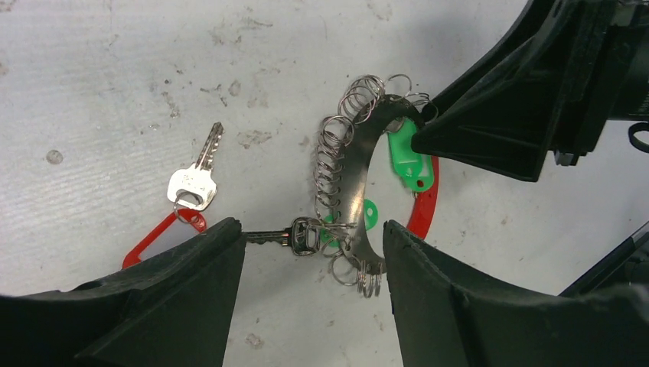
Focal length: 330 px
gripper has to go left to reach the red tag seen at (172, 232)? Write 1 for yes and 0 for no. 1
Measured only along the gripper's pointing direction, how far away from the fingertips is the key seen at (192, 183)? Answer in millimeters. 39 mm.
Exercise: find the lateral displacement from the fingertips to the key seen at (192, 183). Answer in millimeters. Left: 69 mm.
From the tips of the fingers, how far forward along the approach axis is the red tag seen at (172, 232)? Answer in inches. 0.5 in.
